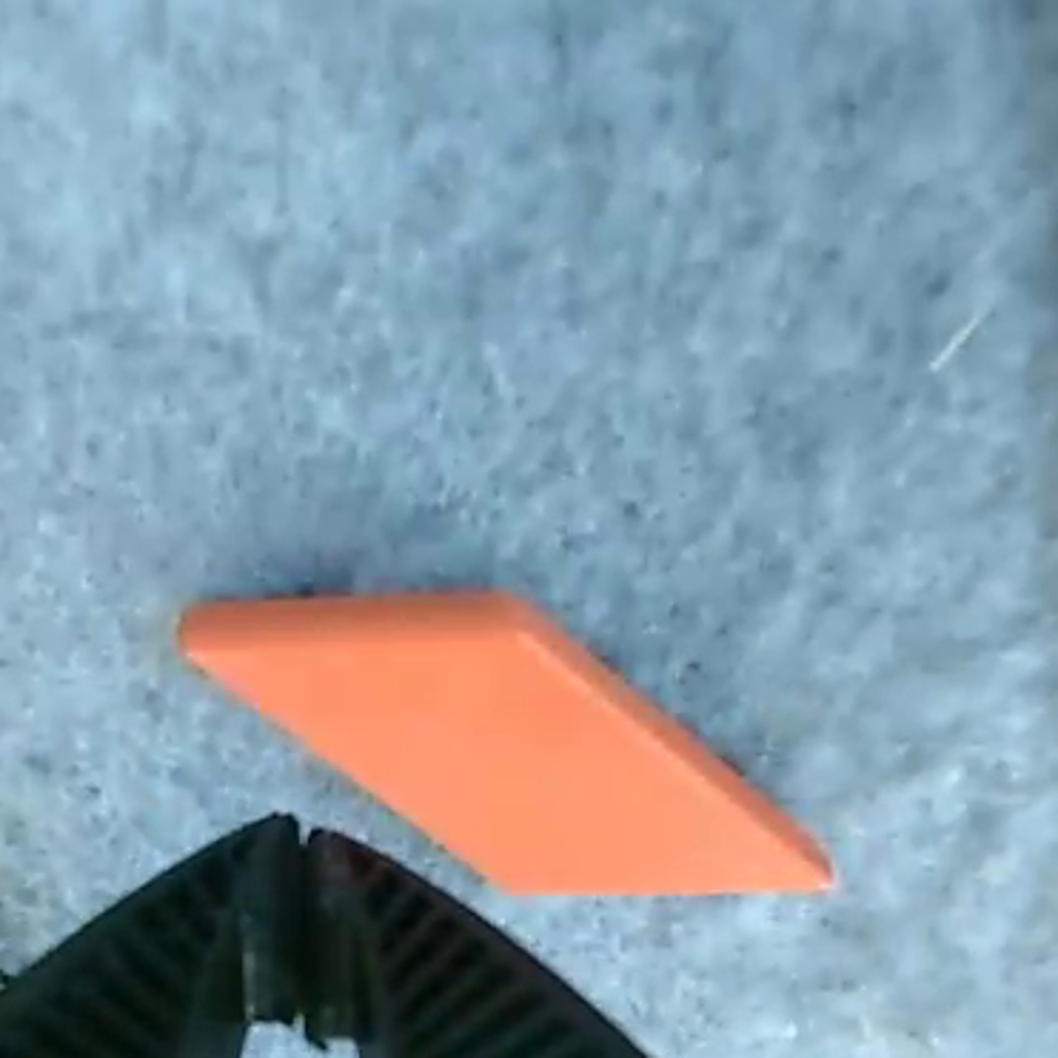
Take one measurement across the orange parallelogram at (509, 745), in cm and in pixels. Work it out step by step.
Physical size ≈ 2.6 cm
Opposite edges: (440, 842), (580, 648)
Apparent size = √((580 - 440)² + (842 - 648)²) = 239 px
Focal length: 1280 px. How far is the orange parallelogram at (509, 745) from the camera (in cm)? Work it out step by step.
Distance from the camera = focal length · physical size / apparent size = 1280 · 2.6 / 239 = 13.9 cm
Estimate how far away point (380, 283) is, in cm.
11.8
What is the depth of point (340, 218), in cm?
11.6
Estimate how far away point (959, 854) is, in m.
0.144
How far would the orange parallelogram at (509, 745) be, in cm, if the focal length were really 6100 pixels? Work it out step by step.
Distance from the camera = focal length · physical size / apparent size = 6100 · 2.6 / 239 = 66.4 cm
